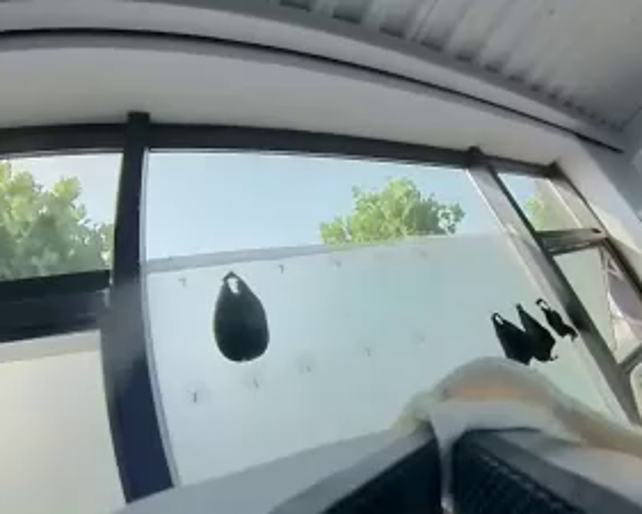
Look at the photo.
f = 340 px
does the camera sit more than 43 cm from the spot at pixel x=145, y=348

Yes

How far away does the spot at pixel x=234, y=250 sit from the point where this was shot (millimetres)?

1122 mm

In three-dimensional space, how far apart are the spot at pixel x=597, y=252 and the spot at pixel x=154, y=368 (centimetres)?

240.6 cm

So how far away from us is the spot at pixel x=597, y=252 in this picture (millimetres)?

1766 mm

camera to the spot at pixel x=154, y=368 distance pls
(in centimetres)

83.6 cm

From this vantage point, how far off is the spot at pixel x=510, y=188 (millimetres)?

1840 mm

